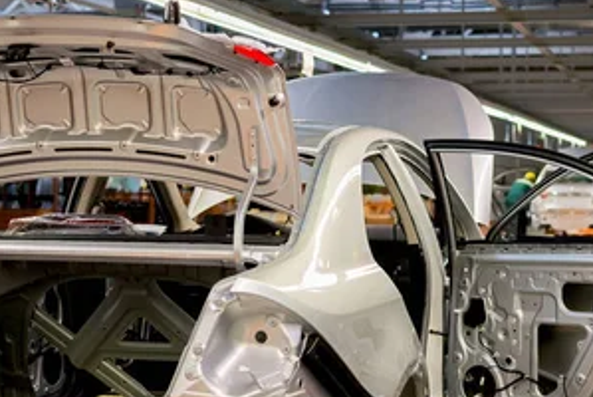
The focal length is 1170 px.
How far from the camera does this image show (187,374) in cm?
274

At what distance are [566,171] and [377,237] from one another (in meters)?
0.91

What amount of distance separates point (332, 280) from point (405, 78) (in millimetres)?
6155

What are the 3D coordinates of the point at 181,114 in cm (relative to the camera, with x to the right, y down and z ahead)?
(-33, -24, 340)

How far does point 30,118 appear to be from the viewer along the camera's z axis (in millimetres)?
3509

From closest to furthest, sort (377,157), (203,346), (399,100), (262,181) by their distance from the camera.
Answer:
(203,346) < (262,181) < (377,157) < (399,100)

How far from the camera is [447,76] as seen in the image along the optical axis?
23451mm

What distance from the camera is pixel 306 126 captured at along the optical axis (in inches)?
169

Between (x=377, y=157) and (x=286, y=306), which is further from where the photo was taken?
(x=377, y=157)

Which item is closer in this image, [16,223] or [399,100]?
[16,223]

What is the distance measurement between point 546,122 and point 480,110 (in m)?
26.6

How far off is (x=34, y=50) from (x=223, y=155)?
1.96ft

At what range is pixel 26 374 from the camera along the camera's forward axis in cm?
404

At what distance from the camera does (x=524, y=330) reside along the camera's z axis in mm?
4465

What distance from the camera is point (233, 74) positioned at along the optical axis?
3263mm

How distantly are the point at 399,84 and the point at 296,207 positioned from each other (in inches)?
232

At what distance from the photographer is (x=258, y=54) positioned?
314 cm

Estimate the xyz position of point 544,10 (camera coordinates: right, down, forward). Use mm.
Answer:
(2970, -2243, 14080)

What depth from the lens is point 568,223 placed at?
52.5 ft

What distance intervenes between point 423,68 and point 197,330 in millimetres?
19176

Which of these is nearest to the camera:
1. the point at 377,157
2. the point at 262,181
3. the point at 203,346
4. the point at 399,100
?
the point at 203,346

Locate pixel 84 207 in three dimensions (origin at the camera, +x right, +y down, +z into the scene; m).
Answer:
(-0.91, 0.04, 5.01)

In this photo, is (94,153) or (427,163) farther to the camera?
(427,163)
